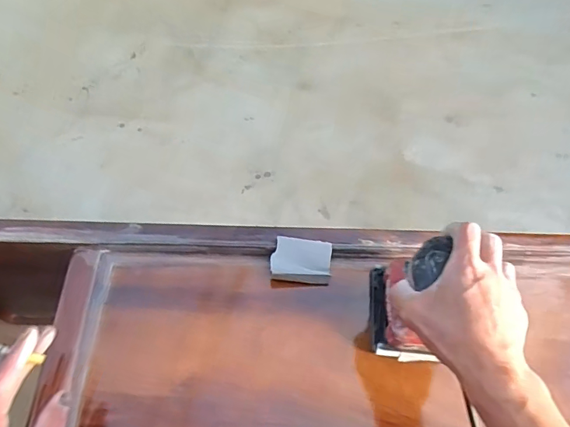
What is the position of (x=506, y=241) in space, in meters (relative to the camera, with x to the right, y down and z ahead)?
(0.272, 0.034, 0.546)

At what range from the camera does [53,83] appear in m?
1.727

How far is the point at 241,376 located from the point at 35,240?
0.283 meters

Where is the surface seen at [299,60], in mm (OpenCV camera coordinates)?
(59, -645, 1865)

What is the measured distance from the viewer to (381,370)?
47.9cm

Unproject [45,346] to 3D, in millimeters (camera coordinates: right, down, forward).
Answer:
(-229, 127, 428)

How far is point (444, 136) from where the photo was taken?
1713mm

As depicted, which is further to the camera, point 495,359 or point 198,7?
point 198,7

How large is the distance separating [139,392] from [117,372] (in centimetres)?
3.2

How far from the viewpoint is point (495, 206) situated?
151.5 cm

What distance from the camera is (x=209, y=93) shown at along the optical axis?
177.8 cm

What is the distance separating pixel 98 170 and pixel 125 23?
2.315 feet

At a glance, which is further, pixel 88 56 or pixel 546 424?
pixel 88 56

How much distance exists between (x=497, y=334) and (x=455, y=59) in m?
1.836

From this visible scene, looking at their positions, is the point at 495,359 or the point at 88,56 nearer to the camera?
the point at 495,359

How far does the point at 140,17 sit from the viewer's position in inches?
75.46

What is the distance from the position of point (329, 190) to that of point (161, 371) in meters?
1.160

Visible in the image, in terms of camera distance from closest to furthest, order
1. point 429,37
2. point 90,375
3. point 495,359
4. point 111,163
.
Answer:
point 495,359
point 90,375
point 111,163
point 429,37

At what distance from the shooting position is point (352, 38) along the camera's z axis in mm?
1916

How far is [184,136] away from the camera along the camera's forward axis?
167.4cm

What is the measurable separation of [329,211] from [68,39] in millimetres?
1263

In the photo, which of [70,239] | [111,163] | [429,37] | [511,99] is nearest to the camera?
[70,239]

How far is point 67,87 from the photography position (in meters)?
1.739
